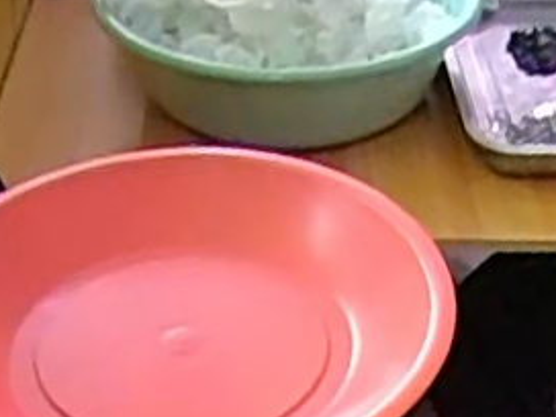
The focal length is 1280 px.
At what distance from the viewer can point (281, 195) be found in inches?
21.09

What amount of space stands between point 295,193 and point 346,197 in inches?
0.91

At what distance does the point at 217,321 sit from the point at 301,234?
2.01 inches

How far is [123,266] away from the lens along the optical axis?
1.700 feet

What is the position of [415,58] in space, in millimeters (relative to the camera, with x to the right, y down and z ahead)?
(107, -116, 982)

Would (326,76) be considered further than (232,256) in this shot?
Yes

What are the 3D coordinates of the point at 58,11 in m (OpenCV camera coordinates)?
(-0.229, -0.206, 1.346)

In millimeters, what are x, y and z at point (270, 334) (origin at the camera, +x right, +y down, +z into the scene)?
(-3, 48, 484)

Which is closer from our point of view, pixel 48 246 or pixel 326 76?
pixel 48 246

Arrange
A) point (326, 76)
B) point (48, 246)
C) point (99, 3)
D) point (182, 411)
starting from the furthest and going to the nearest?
1. point (99, 3)
2. point (326, 76)
3. point (48, 246)
4. point (182, 411)

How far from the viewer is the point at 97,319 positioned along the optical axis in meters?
0.494

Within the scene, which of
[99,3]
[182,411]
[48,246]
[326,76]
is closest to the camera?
[182,411]

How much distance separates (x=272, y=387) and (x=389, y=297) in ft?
0.182

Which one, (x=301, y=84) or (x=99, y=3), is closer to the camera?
(x=301, y=84)

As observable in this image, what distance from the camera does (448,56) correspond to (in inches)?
41.60

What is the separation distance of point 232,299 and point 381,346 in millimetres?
77

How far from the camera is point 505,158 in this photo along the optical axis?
96.4cm

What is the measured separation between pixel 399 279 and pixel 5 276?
0.151 meters

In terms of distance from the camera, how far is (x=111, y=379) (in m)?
0.468

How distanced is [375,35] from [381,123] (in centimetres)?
7.3

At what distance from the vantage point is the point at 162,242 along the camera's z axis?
1.746 feet

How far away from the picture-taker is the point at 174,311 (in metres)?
0.501

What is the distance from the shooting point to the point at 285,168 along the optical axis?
538 millimetres
